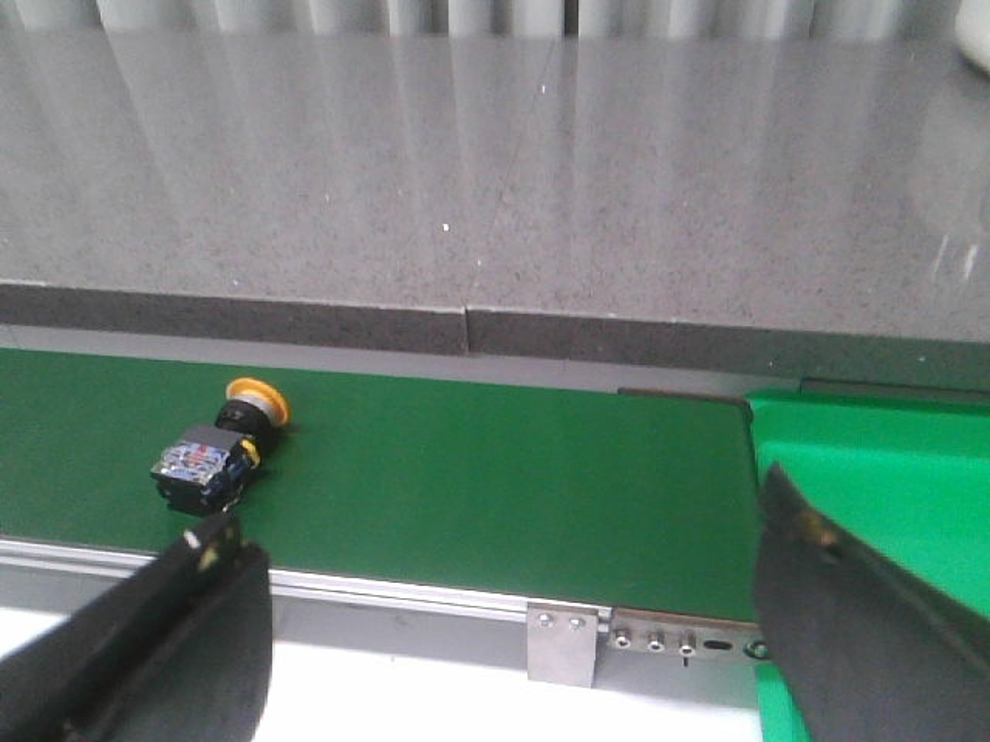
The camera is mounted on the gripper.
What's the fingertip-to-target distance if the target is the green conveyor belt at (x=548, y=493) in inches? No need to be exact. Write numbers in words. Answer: Twelve inches.
